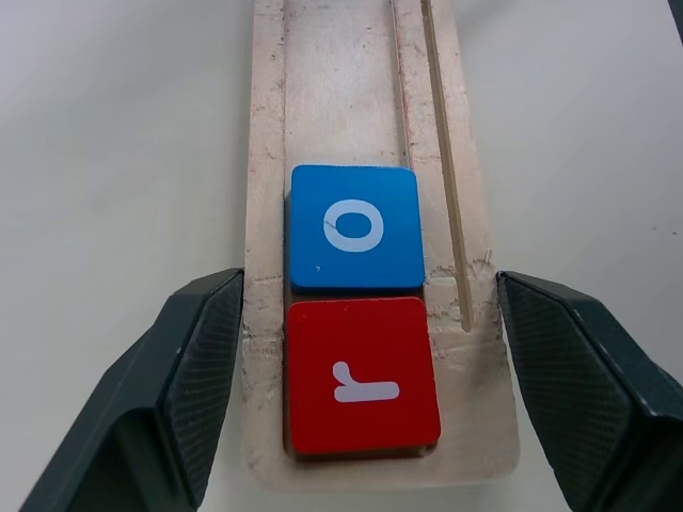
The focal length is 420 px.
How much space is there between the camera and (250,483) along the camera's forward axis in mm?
90

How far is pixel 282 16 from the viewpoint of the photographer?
0.412 feet

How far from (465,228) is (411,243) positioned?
0.58 inches

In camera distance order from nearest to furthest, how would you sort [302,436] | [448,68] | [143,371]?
[143,371], [302,436], [448,68]

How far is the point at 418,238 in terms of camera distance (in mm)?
104

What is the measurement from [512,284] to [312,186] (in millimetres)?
53

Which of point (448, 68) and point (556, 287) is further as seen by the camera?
point (448, 68)

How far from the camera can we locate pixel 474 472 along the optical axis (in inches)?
3.59

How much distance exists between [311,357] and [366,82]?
0.086 m

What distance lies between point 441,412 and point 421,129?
0.246ft

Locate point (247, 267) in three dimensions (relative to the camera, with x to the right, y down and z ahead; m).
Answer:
(-0.023, 0.002, 0.101)

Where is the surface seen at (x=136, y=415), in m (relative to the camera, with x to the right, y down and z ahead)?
(-0.028, 0.022, 0.057)

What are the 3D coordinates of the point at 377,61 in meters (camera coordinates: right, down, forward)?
(0.011, -0.062, 0.128)

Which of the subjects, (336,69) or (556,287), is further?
(336,69)

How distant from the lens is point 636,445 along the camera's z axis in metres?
0.060

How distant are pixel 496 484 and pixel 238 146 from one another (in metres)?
0.117

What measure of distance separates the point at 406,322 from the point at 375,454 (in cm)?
2.9

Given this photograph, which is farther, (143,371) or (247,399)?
(247,399)

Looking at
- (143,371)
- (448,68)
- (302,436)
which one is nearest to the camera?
(143,371)

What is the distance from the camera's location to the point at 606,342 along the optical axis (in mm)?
66

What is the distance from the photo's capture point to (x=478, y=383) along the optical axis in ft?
0.316

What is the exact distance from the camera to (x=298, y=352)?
0.292 ft

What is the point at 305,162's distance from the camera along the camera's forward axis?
0.360 feet
